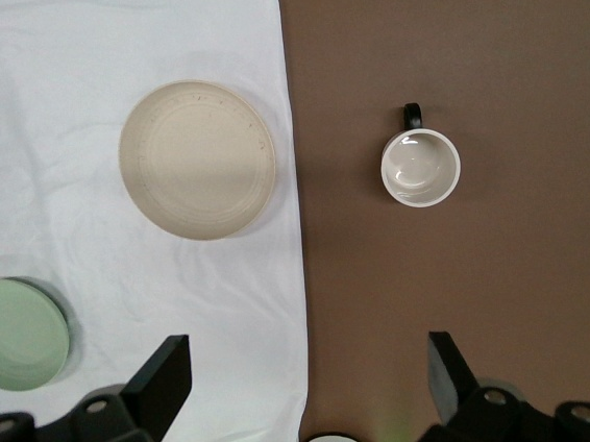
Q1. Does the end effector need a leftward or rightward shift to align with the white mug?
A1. right

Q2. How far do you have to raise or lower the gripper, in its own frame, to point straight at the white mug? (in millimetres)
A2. up by 51 millimeters

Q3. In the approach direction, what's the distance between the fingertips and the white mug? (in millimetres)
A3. around 411 millimeters

